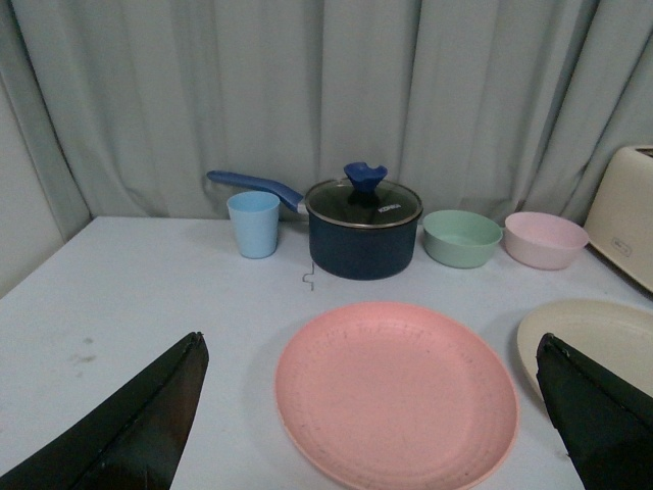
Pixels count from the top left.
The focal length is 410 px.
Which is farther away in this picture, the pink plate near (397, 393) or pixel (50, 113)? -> Measured from the camera, the farther of the pink plate near (397, 393) and pixel (50, 113) is pixel (50, 113).
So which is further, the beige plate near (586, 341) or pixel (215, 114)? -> When the beige plate near (586, 341) and pixel (215, 114) are compared by camera distance, the farther is pixel (215, 114).
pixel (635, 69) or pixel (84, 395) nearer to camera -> Between pixel (635, 69) and pixel (84, 395), the one that comes first in depth is pixel (84, 395).
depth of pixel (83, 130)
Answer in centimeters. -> The distance between the lens and pixel (83, 130) is 60.9 cm.
